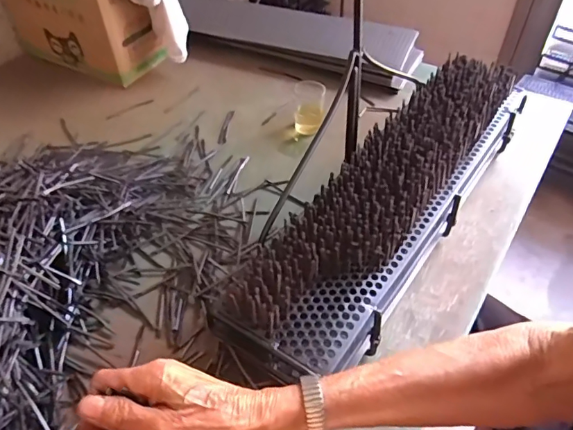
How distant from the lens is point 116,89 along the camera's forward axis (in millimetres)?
936

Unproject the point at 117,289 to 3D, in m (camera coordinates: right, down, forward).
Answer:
(-0.219, 0.097, 0.602)

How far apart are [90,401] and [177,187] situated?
0.43 metres

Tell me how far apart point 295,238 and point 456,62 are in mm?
464

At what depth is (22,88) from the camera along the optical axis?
98.2 centimetres

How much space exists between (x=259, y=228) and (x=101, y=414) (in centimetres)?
38.8

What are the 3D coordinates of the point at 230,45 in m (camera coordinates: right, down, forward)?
(-0.121, -0.366, 1.001)

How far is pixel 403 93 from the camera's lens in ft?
2.96

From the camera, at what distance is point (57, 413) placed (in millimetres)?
486

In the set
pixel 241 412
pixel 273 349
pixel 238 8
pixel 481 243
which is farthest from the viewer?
pixel 238 8

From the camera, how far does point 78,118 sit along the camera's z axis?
34.09 inches

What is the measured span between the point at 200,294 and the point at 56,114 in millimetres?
524

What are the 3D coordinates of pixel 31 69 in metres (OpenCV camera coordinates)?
(-0.569, -0.326, 1.035)

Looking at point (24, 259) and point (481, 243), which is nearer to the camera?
point (24, 259)

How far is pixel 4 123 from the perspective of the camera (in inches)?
34.96

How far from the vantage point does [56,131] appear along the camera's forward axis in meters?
0.84

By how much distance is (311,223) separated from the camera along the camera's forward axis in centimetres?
52.0

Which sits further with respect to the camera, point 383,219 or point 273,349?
point 383,219

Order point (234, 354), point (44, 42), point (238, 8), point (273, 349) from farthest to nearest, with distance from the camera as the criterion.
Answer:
point (238, 8) > point (44, 42) > point (234, 354) > point (273, 349)

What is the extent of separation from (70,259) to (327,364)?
1.128 ft

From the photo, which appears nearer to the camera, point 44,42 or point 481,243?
point 481,243

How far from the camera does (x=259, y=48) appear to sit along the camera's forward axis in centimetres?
98.9

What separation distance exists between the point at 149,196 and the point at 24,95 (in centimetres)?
47.1
